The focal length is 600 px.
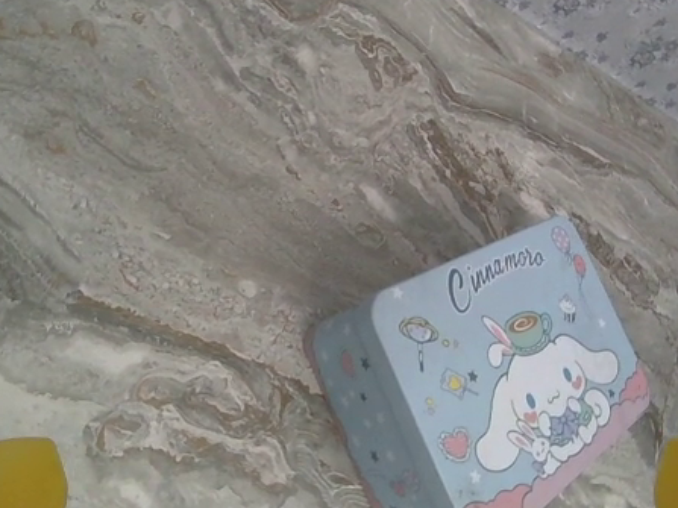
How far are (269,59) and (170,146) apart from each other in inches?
3.89

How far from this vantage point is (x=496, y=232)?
450 mm

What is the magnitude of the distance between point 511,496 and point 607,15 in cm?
51.1

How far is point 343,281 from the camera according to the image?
0.362 m

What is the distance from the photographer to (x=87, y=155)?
0.990 feet

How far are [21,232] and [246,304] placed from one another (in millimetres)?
115

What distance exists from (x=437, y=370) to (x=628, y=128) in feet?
1.478

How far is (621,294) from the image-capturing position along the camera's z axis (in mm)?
510

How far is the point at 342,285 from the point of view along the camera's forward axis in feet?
1.182

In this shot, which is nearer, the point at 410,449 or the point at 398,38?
the point at 410,449

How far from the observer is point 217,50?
0.364 meters

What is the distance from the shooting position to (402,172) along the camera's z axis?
41.6 centimetres

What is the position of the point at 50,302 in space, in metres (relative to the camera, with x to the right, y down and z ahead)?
(-0.132, 0.022, 0.272)

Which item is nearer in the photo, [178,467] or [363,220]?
[178,467]

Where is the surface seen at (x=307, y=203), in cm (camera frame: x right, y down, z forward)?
(-1.9, -3.1, 36.5)

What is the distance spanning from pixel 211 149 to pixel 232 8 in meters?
0.106

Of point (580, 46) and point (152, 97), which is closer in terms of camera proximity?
point (152, 97)

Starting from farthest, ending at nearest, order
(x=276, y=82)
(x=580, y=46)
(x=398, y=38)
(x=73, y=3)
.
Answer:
(x=580, y=46) > (x=398, y=38) > (x=276, y=82) > (x=73, y=3)

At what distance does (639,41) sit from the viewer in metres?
0.616

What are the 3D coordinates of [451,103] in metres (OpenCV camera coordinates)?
(0.089, -0.118, 0.467)

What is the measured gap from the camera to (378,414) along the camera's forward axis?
291 mm

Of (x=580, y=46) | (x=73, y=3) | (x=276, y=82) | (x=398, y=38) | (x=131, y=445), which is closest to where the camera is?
(x=131, y=445)

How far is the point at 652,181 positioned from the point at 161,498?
54.9 cm
